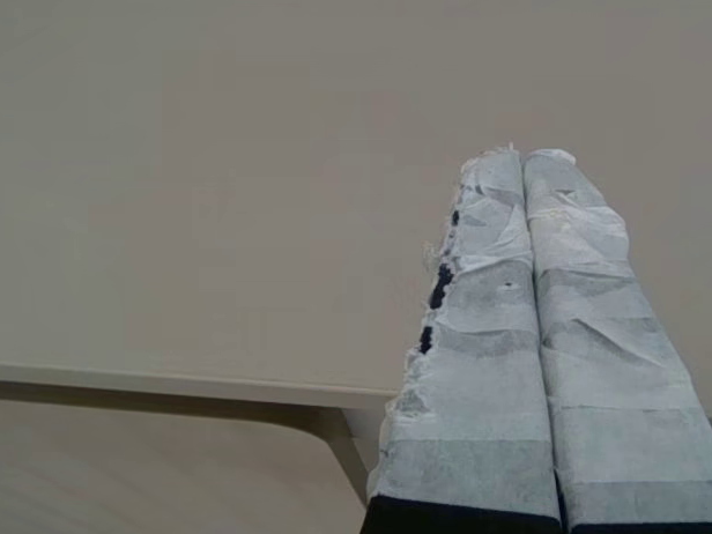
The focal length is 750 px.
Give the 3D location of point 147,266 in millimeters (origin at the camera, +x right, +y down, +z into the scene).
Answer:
(-70, -1, 268)

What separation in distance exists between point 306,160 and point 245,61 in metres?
0.060

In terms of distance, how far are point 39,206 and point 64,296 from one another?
0.137 feet

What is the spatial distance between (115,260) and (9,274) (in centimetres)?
3.6

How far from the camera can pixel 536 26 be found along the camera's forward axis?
0.998 ft

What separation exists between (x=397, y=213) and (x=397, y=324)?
1.71 inches

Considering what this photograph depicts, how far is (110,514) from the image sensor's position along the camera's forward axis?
0.309 meters

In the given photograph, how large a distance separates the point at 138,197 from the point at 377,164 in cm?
8.7

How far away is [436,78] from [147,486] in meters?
0.188

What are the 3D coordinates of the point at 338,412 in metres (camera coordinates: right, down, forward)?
(-0.005, 0.046, 0.244)

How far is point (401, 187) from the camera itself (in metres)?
0.271

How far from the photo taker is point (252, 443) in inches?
10.04

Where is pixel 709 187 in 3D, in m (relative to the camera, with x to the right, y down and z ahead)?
(0.126, -0.028, 0.254)

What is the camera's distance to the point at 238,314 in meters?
0.254

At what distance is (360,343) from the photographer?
24.2 centimetres

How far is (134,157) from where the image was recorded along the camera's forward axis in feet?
0.964

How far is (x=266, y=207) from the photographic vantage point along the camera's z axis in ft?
0.900

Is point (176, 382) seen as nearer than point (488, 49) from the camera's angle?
Yes

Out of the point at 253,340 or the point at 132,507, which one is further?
the point at 132,507

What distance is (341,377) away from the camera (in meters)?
0.237

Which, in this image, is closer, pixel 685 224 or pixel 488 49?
pixel 685 224
